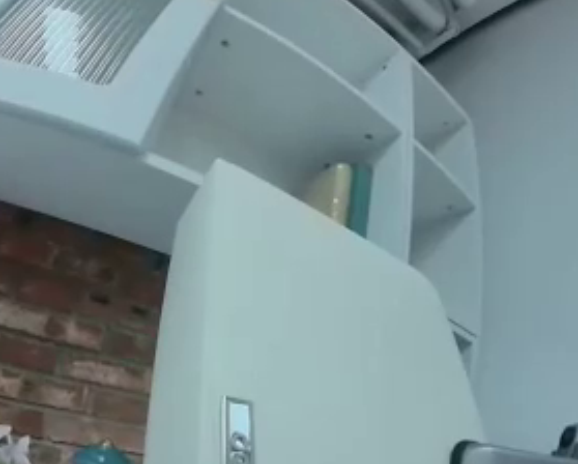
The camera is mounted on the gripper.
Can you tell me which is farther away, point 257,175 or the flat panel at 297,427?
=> point 257,175
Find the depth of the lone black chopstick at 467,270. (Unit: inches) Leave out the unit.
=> not in view
